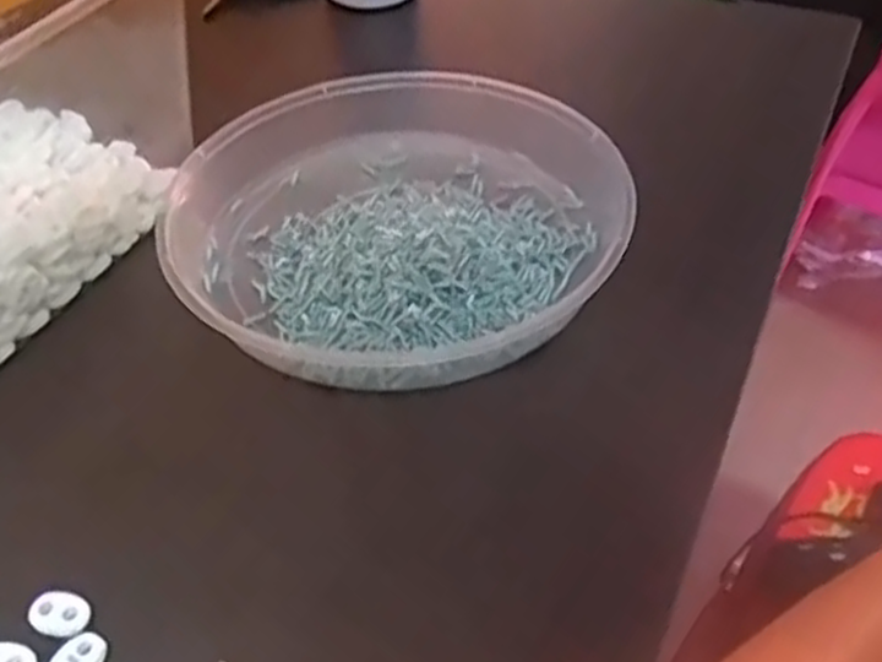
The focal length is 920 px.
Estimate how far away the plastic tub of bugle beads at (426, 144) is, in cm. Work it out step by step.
Endpoints: (155, 249), (638, 207)
Actual size ≈ 25.9 cm
Size in pixels = √((638 - 155)² + (249 - 207)²) = 485 px
Distance = focal length × actual size / size in pixels = 920 × 25.9 / 485 = 49.1 cm
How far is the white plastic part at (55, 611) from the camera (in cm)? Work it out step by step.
Endpoints: (27, 614), (91, 614)
Actual size ≈ 2.4 cm
Size in pixels = 91 - 27 = 64 px
Distance = focal length × actual size / size in pixels = 920 × 2.4 / 64 = 34.5 cm
